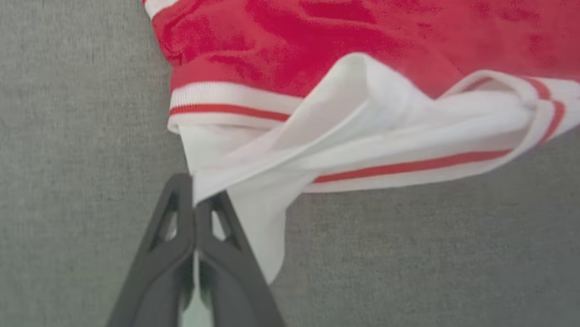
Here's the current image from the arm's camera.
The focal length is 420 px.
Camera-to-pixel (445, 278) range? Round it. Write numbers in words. twenty-one centimetres
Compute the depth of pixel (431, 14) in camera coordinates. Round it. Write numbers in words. twenty-one centimetres
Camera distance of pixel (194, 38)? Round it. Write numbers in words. eighteen centimetres
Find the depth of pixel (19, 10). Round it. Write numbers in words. eighteen centimetres
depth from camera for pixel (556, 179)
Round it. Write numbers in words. twenty-two centimetres
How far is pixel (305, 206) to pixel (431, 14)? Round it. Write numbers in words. eleven centimetres
